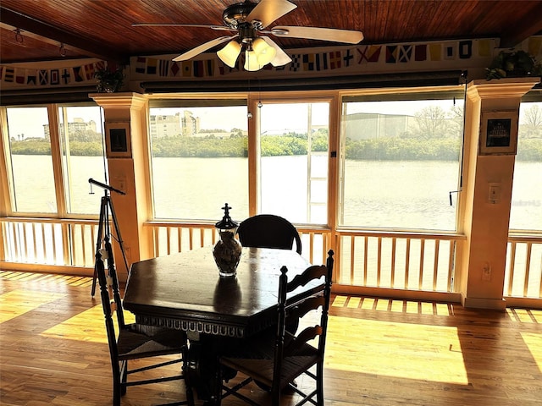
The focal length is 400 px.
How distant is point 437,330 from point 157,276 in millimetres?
2295

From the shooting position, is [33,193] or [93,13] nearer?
[93,13]

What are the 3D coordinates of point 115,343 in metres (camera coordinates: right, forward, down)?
(-0.82, 2.09, 0.74)

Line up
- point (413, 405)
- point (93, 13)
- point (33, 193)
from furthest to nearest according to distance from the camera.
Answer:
point (33, 193) > point (93, 13) > point (413, 405)

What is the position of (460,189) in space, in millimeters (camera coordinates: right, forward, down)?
(1793, 3762, -132)

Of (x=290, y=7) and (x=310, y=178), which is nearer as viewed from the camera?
(x=290, y=7)

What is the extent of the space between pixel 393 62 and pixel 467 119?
87 cm

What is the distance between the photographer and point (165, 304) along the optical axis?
6.47 feet

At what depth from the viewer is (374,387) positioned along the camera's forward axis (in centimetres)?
249

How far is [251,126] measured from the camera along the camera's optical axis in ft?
13.5

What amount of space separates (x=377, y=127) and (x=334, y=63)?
0.74 metres

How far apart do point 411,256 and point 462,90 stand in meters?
1.65

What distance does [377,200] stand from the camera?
13.1 feet

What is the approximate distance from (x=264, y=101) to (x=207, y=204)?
1267mm

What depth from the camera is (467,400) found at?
2.37m

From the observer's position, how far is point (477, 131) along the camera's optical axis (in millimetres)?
3514

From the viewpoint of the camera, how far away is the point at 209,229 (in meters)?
4.30

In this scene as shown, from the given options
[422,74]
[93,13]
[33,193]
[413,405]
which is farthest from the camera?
[33,193]

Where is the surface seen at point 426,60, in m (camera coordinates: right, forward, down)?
(1.42, 3.62, -1.30)

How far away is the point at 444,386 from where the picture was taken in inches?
98.3

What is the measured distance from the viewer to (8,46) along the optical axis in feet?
12.7

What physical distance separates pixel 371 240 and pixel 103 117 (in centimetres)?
309

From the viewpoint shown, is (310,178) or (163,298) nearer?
(163,298)
